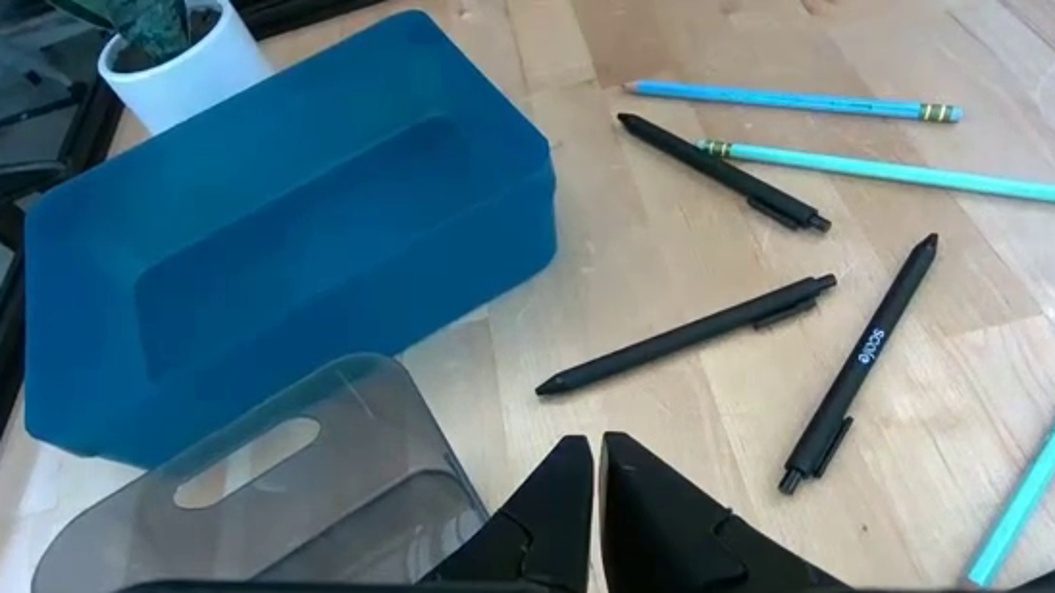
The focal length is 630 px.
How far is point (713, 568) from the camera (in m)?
0.061
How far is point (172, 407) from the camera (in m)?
0.271
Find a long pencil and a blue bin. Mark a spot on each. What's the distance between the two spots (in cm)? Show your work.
Long pencil: at (788, 156), depth: about 32.9 cm
Blue bin: at (270, 247), depth: about 38.6 cm
Offset in the image plane: about 30.1 cm
Depth offset = 38.6 - 32.9 = 5.7 cm
Straight-line distance = sqrt(offset in the image plane^2 + depth offset^2) = sqrt(30.1^2 + 5.7^2) = 30.6 cm
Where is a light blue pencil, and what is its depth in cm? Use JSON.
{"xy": [1040, 472], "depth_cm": 22.3}
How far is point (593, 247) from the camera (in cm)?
33.2
